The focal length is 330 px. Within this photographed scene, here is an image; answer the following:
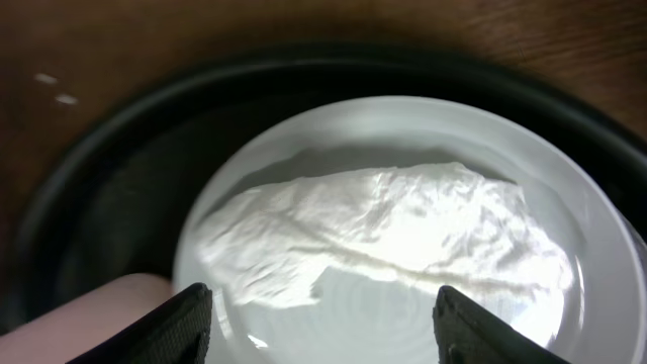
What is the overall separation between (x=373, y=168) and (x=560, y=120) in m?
0.067

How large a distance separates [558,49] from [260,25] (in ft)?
0.384

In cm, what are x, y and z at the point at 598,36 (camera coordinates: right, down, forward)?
(10.2, -5.3, 12.0)

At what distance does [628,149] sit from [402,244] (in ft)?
0.277

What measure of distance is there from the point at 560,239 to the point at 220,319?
15.2 cm

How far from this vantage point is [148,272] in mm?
172

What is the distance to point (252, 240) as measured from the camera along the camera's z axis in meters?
0.136

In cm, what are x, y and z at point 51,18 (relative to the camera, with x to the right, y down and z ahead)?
(-12.5, -7.5, 15.1)

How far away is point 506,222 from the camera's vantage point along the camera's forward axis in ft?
0.439

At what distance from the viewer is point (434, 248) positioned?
5.64 inches

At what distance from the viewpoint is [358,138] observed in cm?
13.4

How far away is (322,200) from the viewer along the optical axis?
0.132 metres

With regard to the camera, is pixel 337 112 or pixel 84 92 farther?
pixel 84 92

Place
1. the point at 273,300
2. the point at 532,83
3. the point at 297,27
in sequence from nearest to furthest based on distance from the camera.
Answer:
the point at 532,83 → the point at 297,27 → the point at 273,300

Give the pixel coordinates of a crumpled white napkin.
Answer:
[384,233]

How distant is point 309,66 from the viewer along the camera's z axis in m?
0.120

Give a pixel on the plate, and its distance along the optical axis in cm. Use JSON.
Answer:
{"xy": [425, 319], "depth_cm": 15.5}

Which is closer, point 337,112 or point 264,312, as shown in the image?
point 337,112

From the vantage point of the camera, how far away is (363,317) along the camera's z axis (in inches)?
6.24
